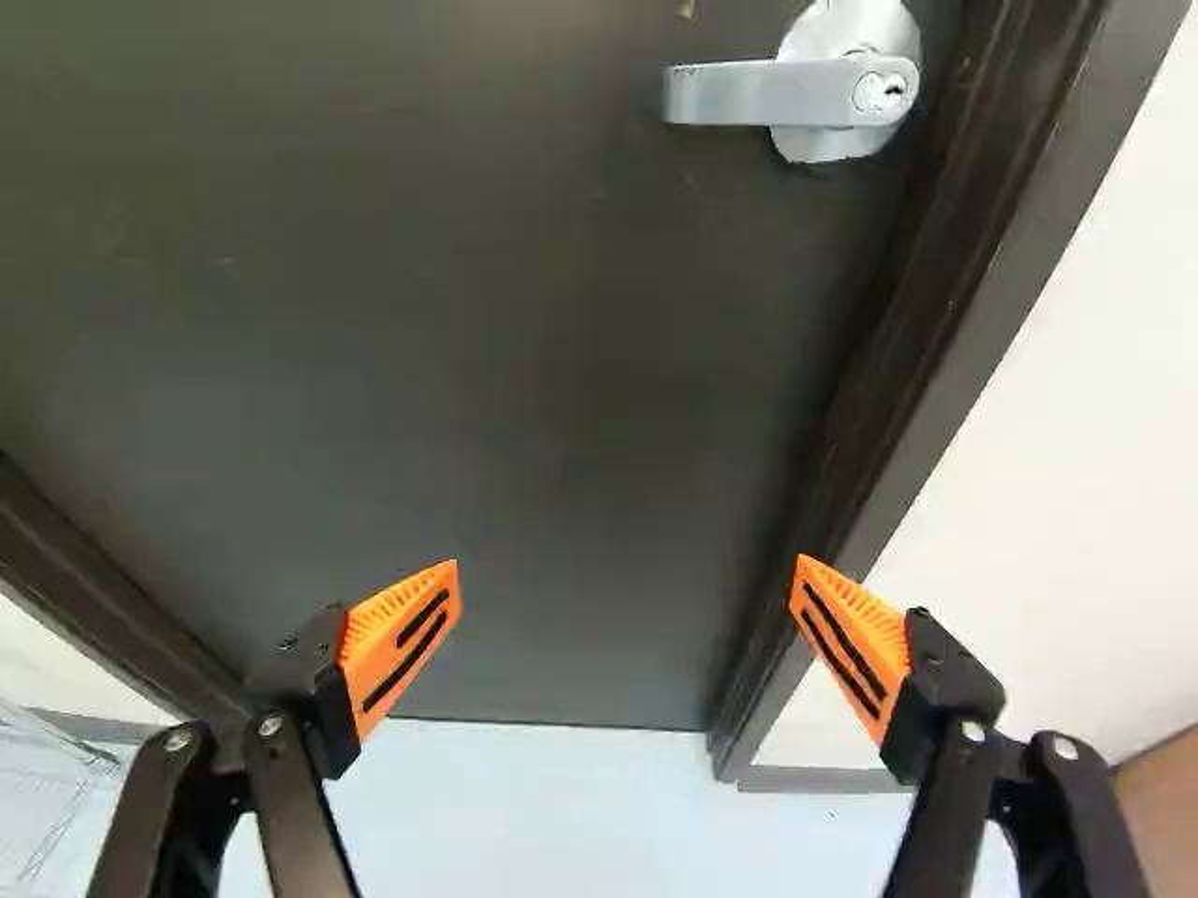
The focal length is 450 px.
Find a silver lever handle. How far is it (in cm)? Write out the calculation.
Position in the image: (760, 92)
Endpoints: (663, 82), (920, 82)
Size in pixels = 920 − 663 = 257 px
Real size ≈ 13.2 cm
Distance from the camera = focal length × real size / size in pixels = 450 × 13.2 / 257 = 23.1 cm
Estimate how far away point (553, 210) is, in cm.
31.2
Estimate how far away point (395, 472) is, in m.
0.48
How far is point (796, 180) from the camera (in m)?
0.29
